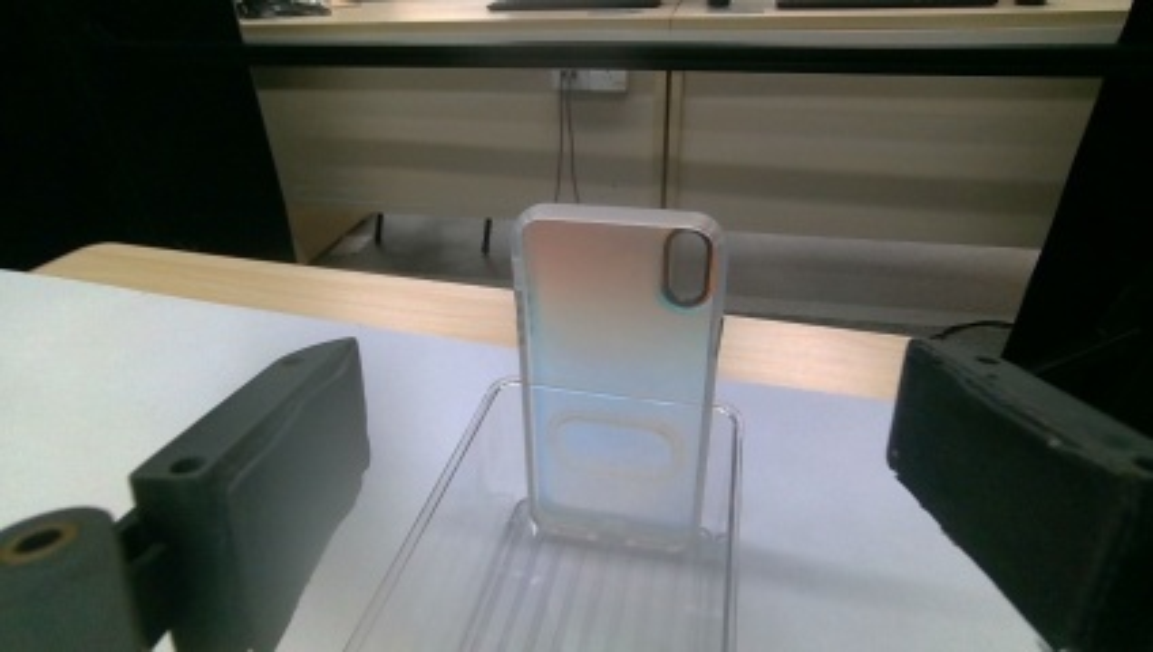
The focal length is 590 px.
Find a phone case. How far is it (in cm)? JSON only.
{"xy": [618, 267], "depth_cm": 20.5}
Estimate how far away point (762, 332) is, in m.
0.43
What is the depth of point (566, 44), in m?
0.94
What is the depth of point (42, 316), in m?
0.44
